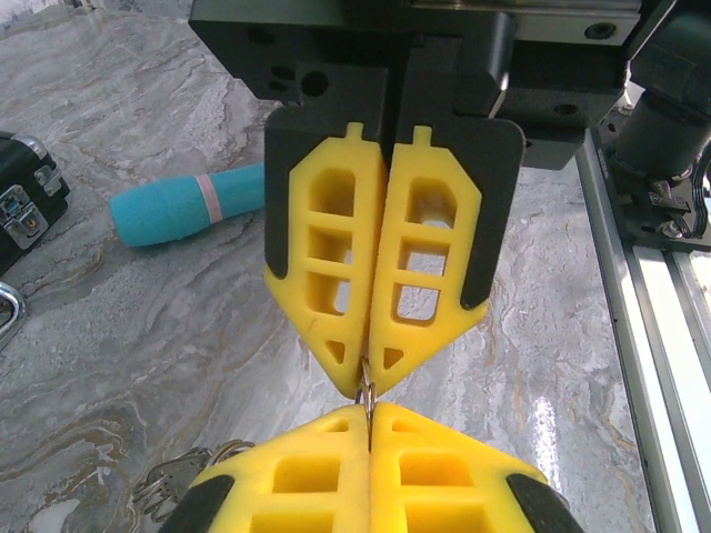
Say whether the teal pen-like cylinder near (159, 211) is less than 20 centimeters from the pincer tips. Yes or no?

no

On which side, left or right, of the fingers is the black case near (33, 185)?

left

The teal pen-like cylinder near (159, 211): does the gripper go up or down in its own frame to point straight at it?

down

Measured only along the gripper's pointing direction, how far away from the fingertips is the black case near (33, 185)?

22.8 centimeters

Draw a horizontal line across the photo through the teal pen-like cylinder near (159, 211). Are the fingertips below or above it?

below

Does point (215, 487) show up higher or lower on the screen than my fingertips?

lower

